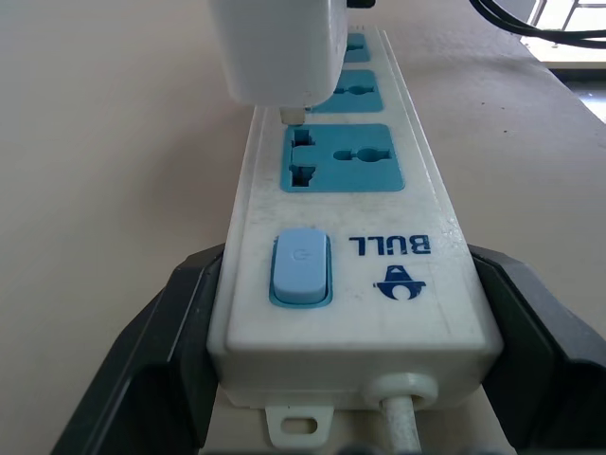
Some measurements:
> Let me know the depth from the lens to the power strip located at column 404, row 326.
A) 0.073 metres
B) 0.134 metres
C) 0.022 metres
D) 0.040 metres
A
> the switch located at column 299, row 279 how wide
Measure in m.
0.011 metres.
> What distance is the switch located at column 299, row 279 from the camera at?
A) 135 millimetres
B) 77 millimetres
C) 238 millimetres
B
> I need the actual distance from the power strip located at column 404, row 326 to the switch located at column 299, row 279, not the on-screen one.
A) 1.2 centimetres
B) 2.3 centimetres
B
